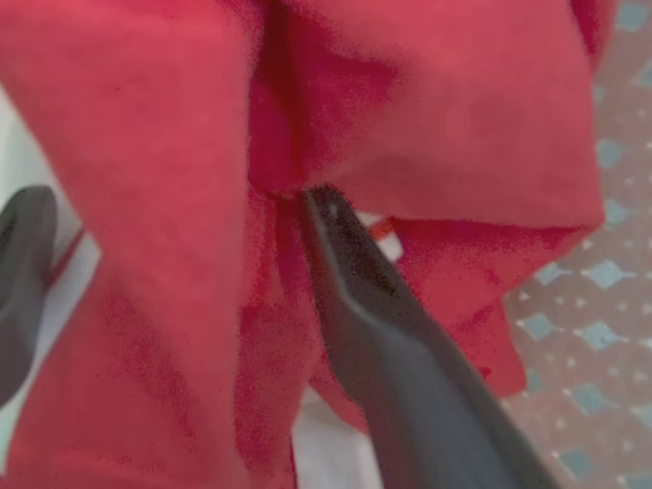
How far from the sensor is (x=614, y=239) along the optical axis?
13.0cm

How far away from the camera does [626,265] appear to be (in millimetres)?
128

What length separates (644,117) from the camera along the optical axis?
0.401 ft

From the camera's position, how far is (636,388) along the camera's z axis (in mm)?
125

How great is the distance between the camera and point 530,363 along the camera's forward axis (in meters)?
0.146

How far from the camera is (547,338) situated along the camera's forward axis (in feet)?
0.468
